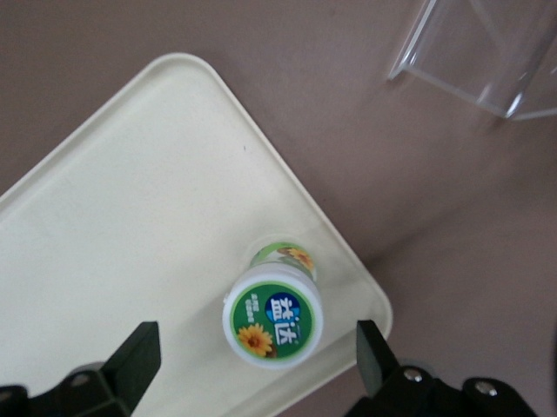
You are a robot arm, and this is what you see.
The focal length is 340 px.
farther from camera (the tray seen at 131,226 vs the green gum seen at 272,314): tray
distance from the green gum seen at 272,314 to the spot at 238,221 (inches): 4.1
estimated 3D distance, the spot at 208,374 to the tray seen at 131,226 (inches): 5.4
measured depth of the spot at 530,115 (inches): 9.3
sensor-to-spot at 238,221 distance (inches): 10.2
